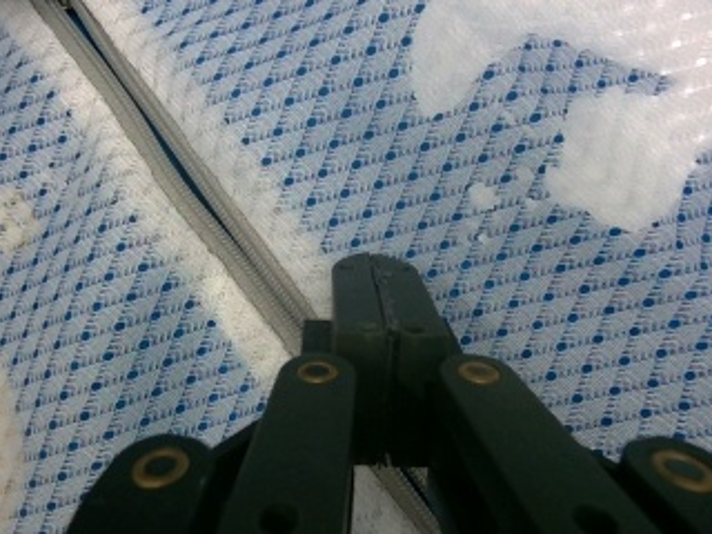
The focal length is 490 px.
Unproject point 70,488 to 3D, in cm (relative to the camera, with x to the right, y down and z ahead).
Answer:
(-7.4, 5.7, 12.0)

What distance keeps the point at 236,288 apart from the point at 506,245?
70 mm

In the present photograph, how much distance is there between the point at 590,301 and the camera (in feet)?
0.399

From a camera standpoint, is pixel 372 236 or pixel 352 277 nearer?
pixel 352 277

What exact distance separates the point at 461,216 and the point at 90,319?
0.332 ft

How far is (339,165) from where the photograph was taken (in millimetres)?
129

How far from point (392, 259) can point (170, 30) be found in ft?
0.294

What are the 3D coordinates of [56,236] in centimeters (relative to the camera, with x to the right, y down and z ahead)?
(-8.2, -0.8, 12.7)

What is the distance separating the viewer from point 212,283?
0.415ft

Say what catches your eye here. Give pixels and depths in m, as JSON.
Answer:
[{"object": "zipper", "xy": [192, 210], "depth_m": 0.129}]

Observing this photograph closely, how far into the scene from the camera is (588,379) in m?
0.119

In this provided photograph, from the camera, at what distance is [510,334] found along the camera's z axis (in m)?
0.122

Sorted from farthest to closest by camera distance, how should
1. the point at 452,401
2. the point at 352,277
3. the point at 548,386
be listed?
the point at 548,386 > the point at 352,277 > the point at 452,401

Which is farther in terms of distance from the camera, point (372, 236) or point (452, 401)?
point (372, 236)

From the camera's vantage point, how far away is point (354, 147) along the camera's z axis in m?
0.129

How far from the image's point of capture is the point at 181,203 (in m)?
0.129

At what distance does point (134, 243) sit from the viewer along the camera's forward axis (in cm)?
12.6

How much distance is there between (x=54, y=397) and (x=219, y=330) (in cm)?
4.7
